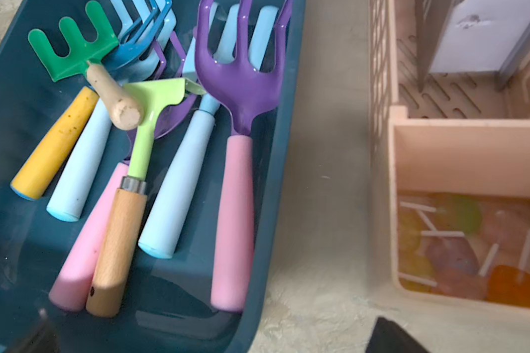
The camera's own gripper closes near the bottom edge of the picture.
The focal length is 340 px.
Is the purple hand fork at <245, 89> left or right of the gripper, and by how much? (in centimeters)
2.0 right
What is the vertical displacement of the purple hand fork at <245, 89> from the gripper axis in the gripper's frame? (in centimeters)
1.9 up
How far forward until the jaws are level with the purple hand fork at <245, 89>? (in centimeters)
18.1
